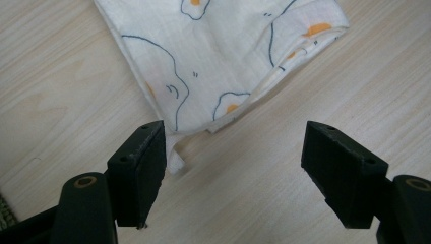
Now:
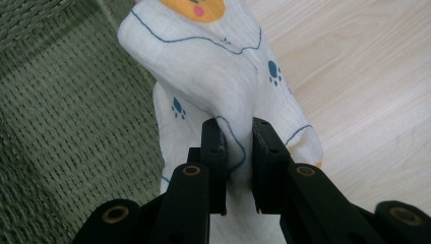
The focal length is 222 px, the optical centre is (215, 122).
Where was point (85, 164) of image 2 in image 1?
out of view
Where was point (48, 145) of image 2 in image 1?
out of view
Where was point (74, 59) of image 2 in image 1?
out of view
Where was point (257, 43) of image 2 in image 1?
moved
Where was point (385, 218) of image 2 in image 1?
on the gripper
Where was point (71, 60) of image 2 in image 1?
out of view
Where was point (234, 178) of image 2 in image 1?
moved
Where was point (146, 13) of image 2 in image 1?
out of view
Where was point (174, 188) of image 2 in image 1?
on the gripper
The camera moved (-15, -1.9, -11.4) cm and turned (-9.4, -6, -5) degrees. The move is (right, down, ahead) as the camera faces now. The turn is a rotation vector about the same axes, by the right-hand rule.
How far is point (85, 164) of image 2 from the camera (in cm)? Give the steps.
Match in image 1: out of view, so can't triangulate
Depth by eye ≈ 31.1 cm
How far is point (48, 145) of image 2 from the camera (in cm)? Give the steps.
Match in image 1: out of view, so can't triangulate
Depth by eye ≈ 31.6 cm
